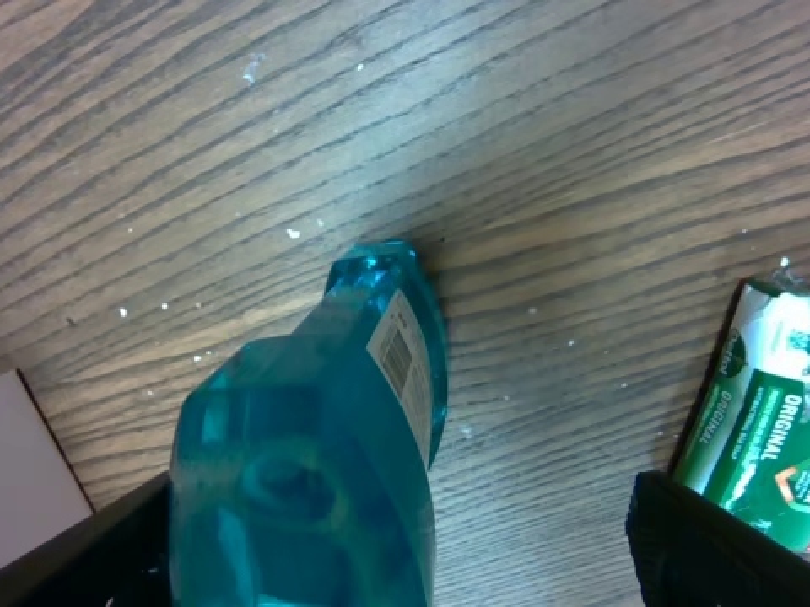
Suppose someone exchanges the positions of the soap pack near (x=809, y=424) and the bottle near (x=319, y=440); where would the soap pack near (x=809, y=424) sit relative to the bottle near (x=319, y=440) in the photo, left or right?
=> left
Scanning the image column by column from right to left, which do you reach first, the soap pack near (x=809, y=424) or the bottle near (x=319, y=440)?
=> the soap pack
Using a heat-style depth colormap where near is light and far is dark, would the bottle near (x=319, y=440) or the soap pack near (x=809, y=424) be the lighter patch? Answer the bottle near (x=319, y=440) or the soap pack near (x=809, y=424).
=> the bottle
